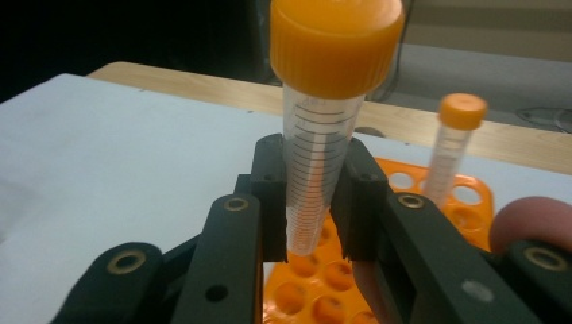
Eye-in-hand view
Estimate the distance from the camera to the spot at pixel (491, 118). 1402 millimeters
Which of these two is further from the camera: the spot at pixel (169, 223), the orange-capped tube at (324, 122)? the spot at pixel (169, 223)
How much distance separates the camera from the spot at pixel (350, 272)? 175 millimeters
Say which is more distant from the camera: the spot at pixel (511, 26) or the spot at pixel (239, 37). the spot at pixel (239, 37)
